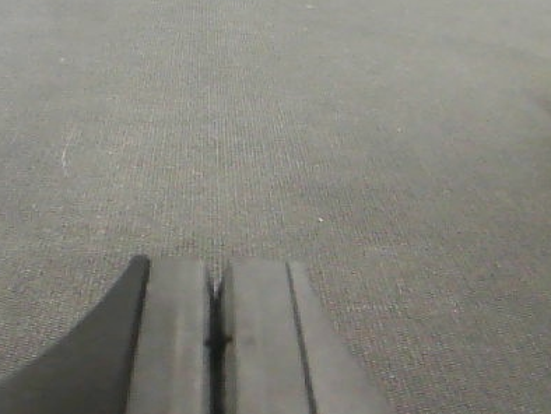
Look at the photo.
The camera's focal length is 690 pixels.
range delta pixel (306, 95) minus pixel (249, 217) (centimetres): 16
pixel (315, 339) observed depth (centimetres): 10
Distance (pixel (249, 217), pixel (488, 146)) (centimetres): 20
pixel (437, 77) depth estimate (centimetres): 58
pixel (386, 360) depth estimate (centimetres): 29
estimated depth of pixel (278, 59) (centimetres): 59
